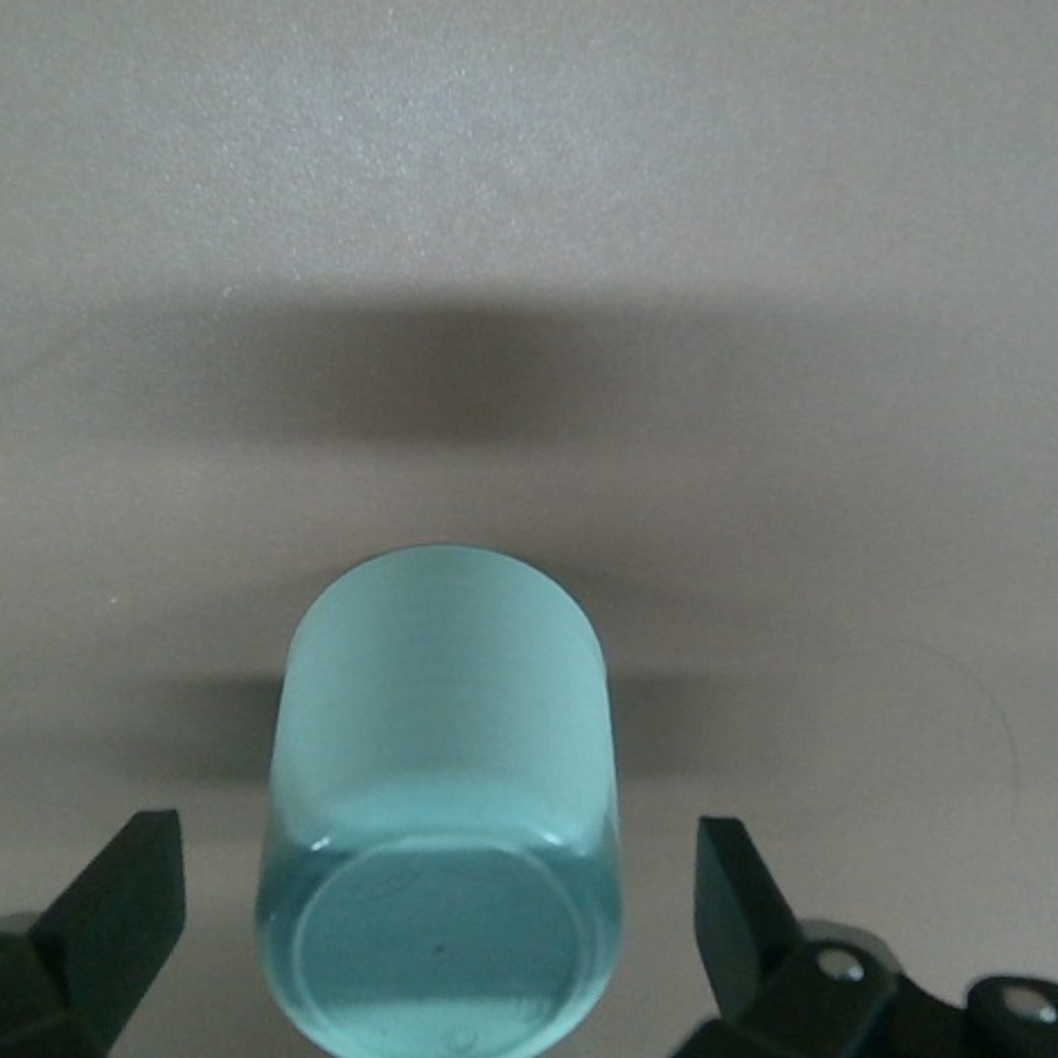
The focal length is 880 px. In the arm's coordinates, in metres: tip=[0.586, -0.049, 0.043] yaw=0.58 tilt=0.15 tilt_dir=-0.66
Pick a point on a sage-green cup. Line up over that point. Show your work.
Sage-green cup: pixel (438, 808)
Where the gripper would land: (449, 837)
Offset right in the picture ~ 0.000 m
Offset up in the picture ~ 0.027 m
Picture right, in the arm's axes = (cos(yaw), sin(yaw)) = (cos(0.58), sin(0.58)) = (0.836, 0.548)
Picture up, in the arm's axes = (-sin(yaw), cos(yaw)) = (-0.548, 0.836)
Move = offset right * picture right + offset up * picture up = 0.000 * (0.836, 0.548) + 0.027 * (-0.548, 0.836) = (-0.015, 0.023) m
New position = tip + move = (0.586, -0.049) + (-0.015, 0.023) = (0.571, -0.026) m
Distance to move = sqrt((-0.015)**2 + 0.023**2) = 0.027 m
Lined up before moving (within 0.02 m)? 0.027 >= 0.02, so no
